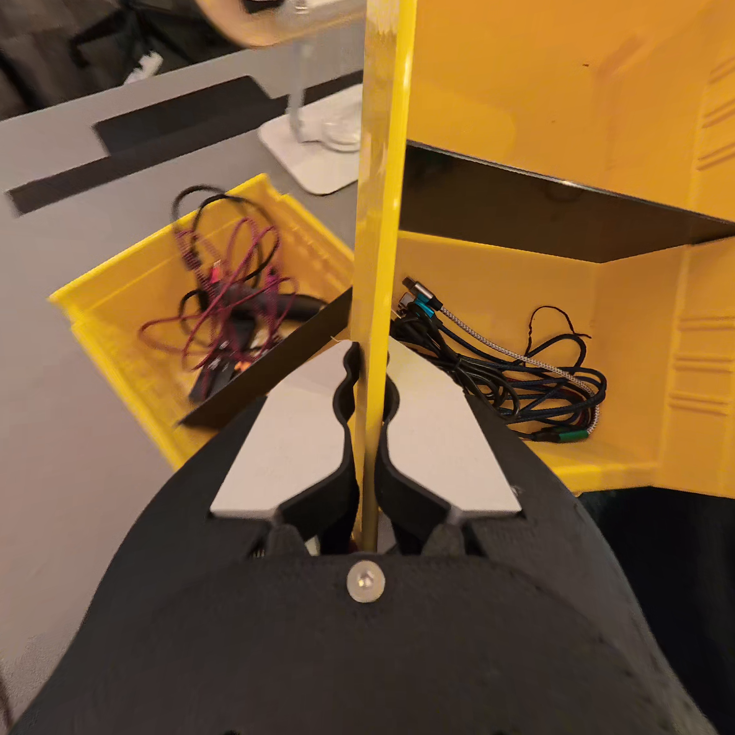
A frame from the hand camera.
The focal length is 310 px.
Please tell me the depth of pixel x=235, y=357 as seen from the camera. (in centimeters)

From the viewpoint of this photo, pixel x=235, y=357 is 33.1 cm away.

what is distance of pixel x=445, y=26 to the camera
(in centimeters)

The z-distance from the camera to pixel x=445, y=26 is 17.8 cm.

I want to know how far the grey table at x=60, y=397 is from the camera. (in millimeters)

In this image, the depth of the grey table at x=60, y=397 is roughly 323 mm.

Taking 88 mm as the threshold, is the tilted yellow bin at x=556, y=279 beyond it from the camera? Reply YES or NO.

YES.

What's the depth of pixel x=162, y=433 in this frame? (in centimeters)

Relative to the camera, pixel x=162, y=433 sits at a depth of 22.1 cm.

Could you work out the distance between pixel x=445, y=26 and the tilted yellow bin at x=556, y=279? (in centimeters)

Straight-line distance, pixel x=445, y=26 to the tilted yellow bin at x=556, y=279: 16.3 cm.

